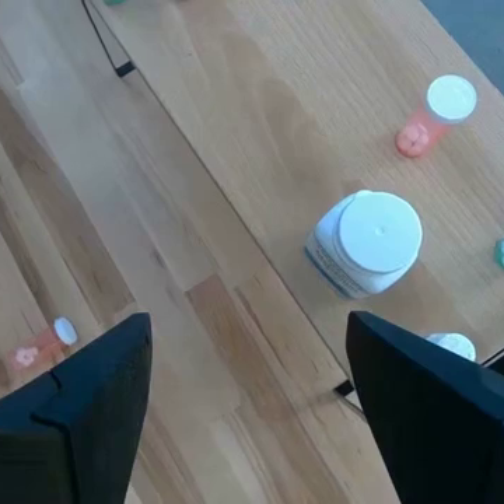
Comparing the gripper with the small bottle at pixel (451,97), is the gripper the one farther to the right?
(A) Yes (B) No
B
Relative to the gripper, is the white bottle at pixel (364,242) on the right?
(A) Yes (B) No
A
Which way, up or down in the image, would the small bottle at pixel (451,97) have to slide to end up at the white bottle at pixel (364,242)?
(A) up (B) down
B
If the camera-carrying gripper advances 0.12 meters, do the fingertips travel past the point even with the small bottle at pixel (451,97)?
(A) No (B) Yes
A
